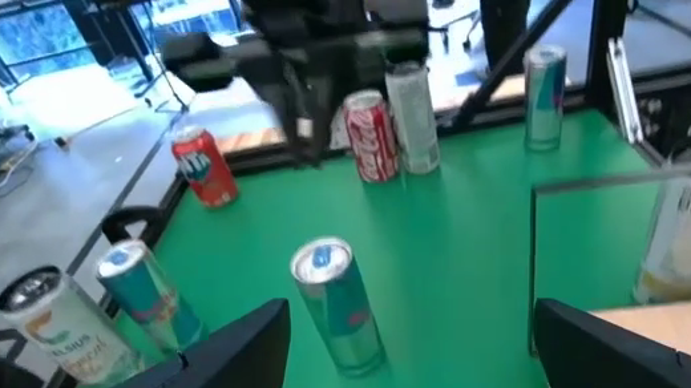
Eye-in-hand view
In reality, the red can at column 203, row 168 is 2.6 inches wide.
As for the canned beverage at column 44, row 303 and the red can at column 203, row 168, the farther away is the red can.
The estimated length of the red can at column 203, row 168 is 5.1 inches.
